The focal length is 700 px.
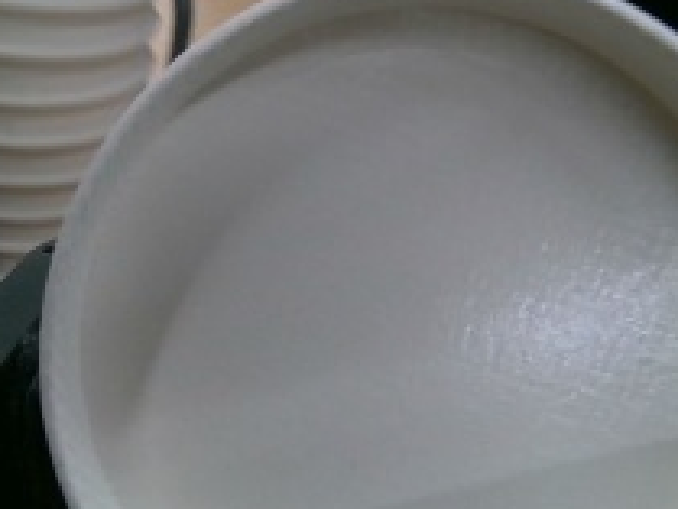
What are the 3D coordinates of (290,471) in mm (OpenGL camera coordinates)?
(-6, -25, -81)

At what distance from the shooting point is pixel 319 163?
8.3 centimetres

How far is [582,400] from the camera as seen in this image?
0.083 m

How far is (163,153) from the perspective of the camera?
7.7 cm

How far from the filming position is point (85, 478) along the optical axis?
0.235 feet

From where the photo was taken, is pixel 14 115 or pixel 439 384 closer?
pixel 439 384

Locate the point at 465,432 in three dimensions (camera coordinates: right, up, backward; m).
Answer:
(0.014, -0.021, -0.083)

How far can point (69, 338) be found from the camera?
0.238 ft

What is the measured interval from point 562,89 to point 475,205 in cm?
1.7

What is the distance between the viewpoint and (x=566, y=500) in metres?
0.080

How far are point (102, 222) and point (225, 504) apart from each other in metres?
0.035

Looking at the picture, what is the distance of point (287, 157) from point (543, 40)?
1.26 inches

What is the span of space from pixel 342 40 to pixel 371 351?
36mm

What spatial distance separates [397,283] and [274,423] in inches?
0.86

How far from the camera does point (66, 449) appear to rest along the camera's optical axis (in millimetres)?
71

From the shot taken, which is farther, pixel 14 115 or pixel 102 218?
pixel 14 115

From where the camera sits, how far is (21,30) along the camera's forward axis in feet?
0.614

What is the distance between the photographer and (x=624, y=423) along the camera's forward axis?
82 millimetres

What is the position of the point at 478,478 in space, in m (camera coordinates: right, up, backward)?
(0.016, -0.026, -0.081)

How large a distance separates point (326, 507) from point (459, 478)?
0.051 feet
